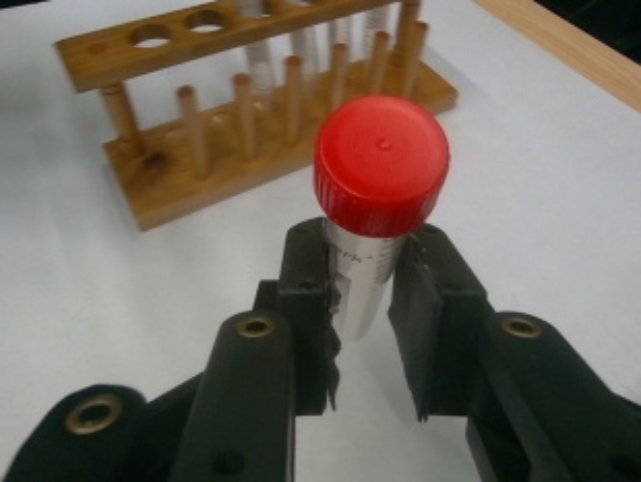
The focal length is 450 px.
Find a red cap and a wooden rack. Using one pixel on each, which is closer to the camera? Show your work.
Red cap: pixel (381, 143), depth ≈ 6.5 cm
Wooden rack: pixel (189, 162), depth ≈ 27.5 cm
Depths: 6.5 < 27.5
Answer: red cap
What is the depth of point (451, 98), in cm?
32.8
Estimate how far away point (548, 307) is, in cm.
24.1
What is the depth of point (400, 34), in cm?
32.0
